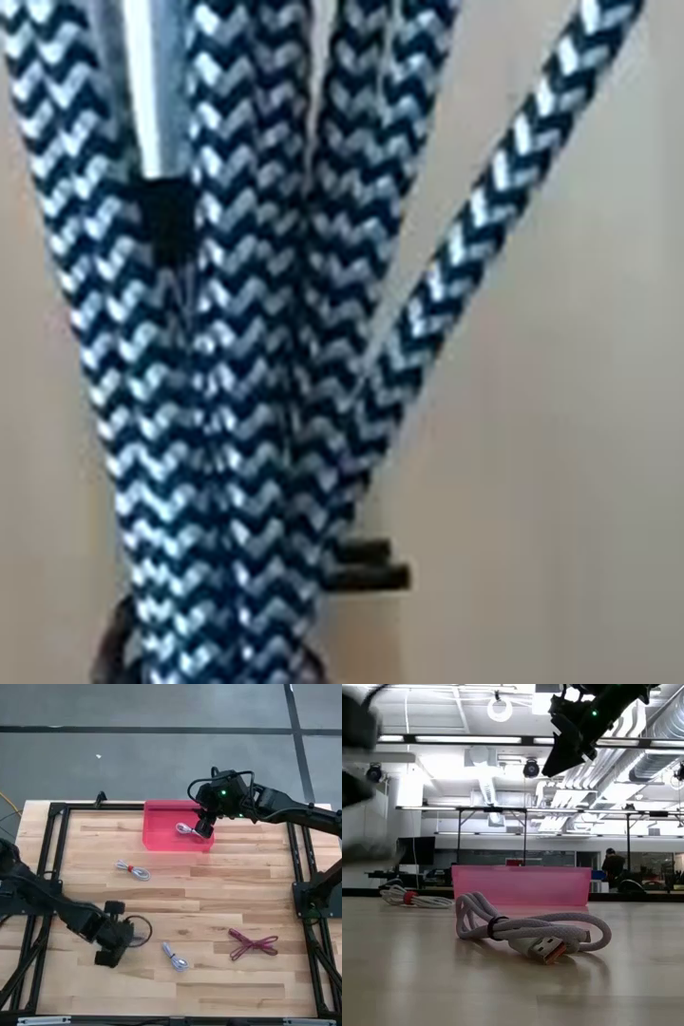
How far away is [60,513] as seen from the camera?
0.452ft

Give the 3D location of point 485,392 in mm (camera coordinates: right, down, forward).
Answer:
(13, 5, 142)

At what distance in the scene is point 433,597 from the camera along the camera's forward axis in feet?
0.46

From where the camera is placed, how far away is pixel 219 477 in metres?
0.09

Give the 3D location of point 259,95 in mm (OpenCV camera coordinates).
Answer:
(-5, -15, 89)

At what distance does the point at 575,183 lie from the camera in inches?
5.65

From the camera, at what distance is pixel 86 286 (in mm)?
90

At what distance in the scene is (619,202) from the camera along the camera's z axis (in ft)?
0.47

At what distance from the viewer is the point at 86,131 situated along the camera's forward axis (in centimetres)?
9.0

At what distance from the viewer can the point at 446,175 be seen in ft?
0.47

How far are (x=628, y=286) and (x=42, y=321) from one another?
0.184 feet

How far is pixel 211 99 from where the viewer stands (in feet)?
0.29

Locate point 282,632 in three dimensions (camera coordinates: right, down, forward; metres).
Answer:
(-0.004, 0.019, 0.093)
